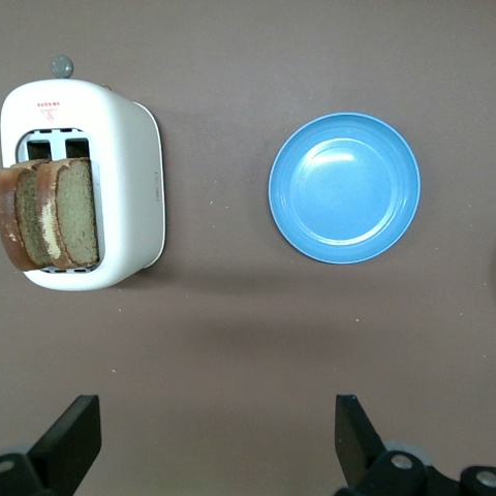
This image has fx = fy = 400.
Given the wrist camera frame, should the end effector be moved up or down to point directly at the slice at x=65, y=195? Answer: Direction: up.
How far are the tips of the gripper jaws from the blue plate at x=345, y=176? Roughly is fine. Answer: roughly 44 cm
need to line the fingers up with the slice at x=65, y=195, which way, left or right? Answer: I'm going with left.
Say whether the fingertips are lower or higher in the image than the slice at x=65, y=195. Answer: The fingertips are lower in the image.
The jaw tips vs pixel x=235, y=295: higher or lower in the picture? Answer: In the picture, the jaw tips appear lower than pixel x=235, y=295.
